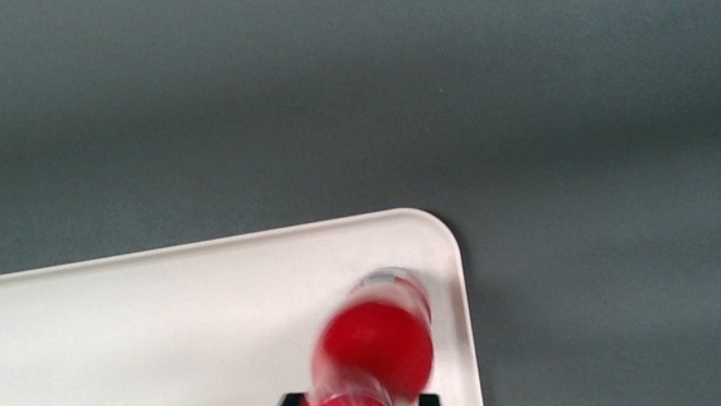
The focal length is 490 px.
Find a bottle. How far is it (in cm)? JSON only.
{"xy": [372, 354], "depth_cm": 15.8}
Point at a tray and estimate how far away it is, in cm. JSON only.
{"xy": [161, 354], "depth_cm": 31.7}
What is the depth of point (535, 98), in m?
0.297
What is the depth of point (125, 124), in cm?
31.6
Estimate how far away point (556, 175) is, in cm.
29.7
